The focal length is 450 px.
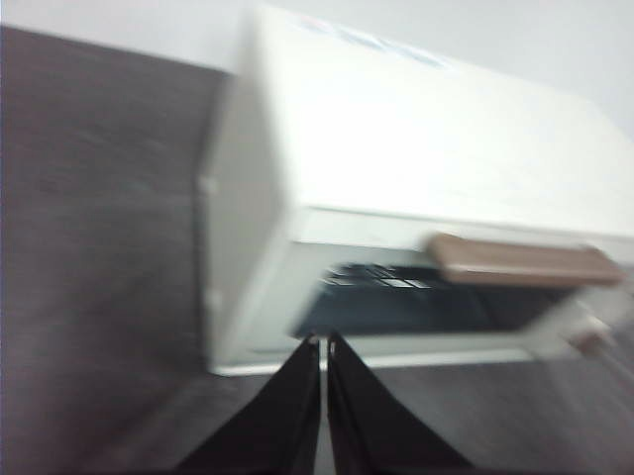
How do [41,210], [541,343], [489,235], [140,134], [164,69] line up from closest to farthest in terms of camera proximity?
[489,235]
[41,210]
[541,343]
[140,134]
[164,69]

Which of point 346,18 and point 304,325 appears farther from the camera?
point 346,18

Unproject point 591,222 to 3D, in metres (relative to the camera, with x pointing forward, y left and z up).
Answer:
(0.287, -0.170, 0.010)

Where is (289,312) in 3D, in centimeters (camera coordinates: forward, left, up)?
(26.6, 2.1, -4.4)

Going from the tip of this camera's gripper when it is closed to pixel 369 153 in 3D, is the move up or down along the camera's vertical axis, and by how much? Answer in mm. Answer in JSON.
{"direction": "up", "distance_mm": 77}

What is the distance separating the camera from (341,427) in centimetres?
8.8

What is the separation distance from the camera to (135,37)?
57.0 cm

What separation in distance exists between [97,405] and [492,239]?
272mm

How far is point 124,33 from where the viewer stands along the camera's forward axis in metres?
0.563

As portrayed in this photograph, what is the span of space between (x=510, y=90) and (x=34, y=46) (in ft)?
1.754

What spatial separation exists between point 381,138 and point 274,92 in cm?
6.9

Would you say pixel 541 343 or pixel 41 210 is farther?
pixel 541 343

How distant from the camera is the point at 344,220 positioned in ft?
0.712

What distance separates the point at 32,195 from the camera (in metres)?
0.390

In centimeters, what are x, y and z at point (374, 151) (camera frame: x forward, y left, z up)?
(25.4, -2.8, 4.9)

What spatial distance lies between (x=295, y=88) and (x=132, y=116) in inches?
12.44

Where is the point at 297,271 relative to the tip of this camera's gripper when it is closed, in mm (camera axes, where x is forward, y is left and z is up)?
(115, 15, 12)

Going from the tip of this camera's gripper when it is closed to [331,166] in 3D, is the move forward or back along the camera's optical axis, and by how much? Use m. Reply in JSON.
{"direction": "forward", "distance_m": 0.107}

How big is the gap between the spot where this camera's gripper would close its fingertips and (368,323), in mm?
245

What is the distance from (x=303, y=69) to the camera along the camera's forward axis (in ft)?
0.954

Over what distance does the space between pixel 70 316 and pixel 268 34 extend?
0.248m

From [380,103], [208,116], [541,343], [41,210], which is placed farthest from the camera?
[208,116]

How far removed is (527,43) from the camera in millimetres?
640

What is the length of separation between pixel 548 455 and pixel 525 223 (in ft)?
0.870

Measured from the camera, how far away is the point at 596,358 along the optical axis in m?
0.521

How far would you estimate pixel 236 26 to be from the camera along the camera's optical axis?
58.4 centimetres

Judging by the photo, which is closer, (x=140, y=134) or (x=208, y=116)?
(x=140, y=134)
